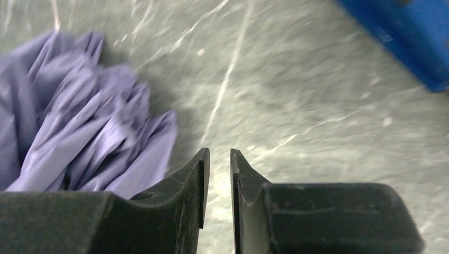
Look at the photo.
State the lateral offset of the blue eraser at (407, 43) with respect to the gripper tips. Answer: 14.7 centimetres right, approximately.
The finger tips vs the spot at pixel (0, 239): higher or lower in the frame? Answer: The finger tips are higher in the frame.
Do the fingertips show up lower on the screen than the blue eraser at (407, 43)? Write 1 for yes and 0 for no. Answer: 1.
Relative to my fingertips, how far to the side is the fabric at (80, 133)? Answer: 10.0 centimetres left, roughly.
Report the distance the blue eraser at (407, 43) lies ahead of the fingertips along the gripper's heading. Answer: 8.5 centimetres forward.
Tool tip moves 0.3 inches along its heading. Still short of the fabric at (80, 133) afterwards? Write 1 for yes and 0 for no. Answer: 1
